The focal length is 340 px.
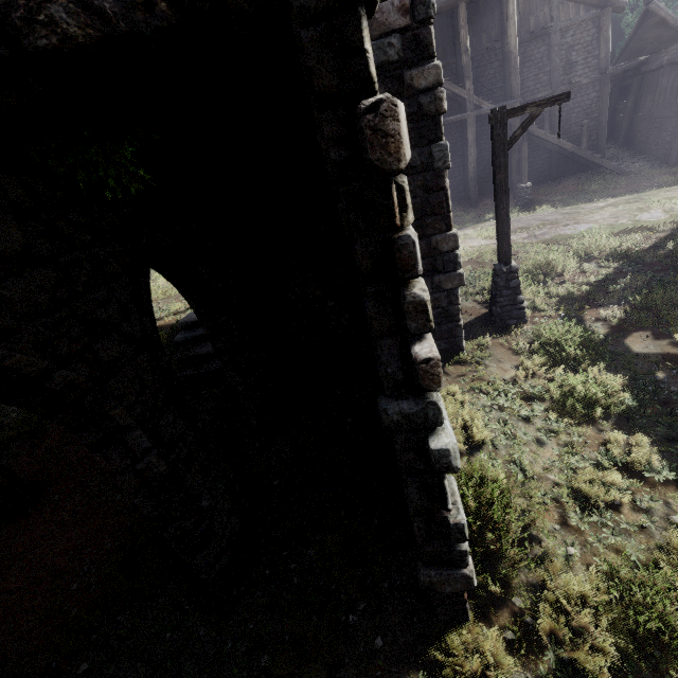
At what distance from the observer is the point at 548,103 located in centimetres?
716

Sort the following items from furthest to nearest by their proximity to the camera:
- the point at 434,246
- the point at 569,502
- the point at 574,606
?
the point at 434,246, the point at 569,502, the point at 574,606

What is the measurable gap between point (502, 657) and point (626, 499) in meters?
2.95

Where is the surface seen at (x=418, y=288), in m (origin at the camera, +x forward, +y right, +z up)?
(2.68, 0.63, 0.40)

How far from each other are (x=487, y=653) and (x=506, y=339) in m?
6.86

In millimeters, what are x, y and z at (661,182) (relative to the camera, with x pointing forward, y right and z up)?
(16422, 15626, 7569)

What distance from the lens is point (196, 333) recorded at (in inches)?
415

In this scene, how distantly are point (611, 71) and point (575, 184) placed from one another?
18.5 ft

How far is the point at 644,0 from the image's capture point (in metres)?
19.0

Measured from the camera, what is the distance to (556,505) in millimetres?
5188

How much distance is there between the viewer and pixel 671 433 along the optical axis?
19.1 feet

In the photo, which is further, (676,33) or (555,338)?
(676,33)

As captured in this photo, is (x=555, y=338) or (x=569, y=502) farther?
(x=555, y=338)

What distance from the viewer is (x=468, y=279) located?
1202 centimetres

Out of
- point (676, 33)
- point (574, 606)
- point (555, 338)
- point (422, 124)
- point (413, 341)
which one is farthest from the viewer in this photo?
point (676, 33)

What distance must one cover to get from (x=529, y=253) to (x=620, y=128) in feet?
62.8

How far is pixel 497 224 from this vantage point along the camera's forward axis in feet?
27.9

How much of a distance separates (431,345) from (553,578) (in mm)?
3941

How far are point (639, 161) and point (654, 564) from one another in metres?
24.6

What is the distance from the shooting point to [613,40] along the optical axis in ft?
79.6

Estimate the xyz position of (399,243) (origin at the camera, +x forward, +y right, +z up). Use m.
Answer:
(2.54, 0.46, 0.72)

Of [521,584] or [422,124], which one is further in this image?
[422,124]

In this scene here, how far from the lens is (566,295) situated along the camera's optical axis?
10.4 m
